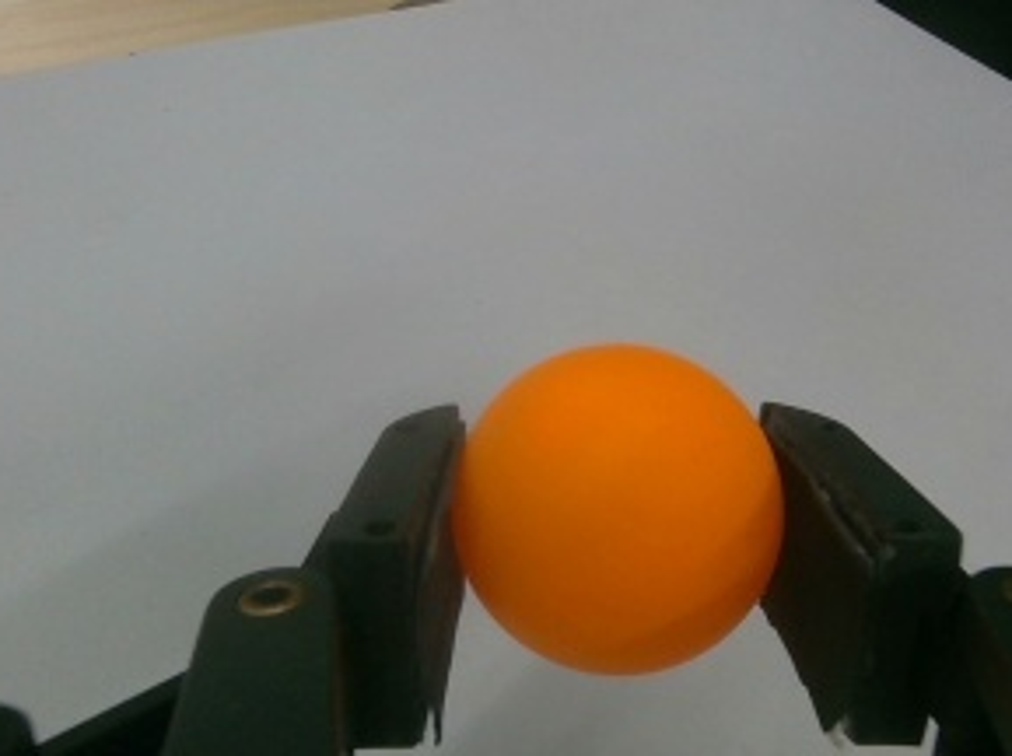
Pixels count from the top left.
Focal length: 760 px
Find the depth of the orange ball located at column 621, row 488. Depth: 6.8 centimeters.
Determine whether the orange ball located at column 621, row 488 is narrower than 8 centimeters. yes
